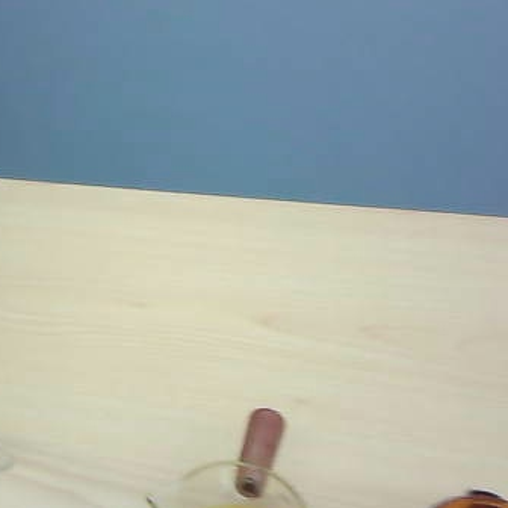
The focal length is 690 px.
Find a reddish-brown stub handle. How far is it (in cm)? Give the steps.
Pixel: (260, 448)
Opposite edges: (240, 448), (276, 456)
Span in pixels = √((276 − 240)² + (456 − 448)²) = 37 px
Actual span ≈ 1.7 cm
Distance = focal length × actual span / span in pixels = 690 × 1.7 / 37 = 31.7 cm
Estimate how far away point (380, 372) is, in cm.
43.7
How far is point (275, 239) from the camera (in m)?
0.582
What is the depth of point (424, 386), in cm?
42.5
